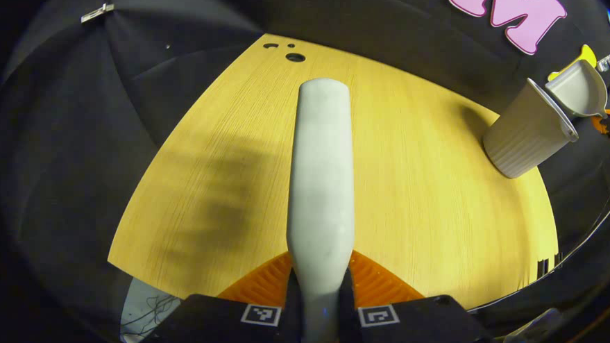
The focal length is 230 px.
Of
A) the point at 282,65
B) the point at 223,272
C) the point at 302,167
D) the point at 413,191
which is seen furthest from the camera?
the point at 282,65

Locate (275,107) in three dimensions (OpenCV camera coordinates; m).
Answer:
(-0.053, -0.124, 0.367)

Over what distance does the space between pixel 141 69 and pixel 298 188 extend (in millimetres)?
553

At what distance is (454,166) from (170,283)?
1.702 ft

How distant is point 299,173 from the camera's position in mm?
115

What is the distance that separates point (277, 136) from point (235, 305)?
0.288 metres

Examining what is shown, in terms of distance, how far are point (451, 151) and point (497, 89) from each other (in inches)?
15.86

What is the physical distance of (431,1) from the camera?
0.297 meters

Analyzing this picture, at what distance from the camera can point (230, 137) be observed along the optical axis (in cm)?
31.5

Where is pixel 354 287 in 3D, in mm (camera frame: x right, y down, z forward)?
(24, 67, 96)

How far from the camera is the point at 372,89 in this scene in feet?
1.516

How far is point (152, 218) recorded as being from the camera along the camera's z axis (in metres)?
0.229

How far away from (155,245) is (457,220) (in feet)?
1.485

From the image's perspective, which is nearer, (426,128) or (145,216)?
(145,216)

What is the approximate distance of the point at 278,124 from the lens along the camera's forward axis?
13.65 inches

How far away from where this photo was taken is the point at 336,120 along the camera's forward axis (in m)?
0.125

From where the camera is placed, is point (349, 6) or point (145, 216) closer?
point (145, 216)

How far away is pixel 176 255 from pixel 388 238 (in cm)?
27.2

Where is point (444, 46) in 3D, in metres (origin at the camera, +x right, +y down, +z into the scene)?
(0.371, -0.369, 0.414)

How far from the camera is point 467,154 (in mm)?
406

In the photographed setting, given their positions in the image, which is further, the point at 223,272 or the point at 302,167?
the point at 223,272

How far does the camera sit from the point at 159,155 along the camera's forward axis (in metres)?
0.275

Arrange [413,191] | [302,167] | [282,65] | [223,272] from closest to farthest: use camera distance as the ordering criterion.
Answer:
1. [302,167]
2. [223,272]
3. [413,191]
4. [282,65]
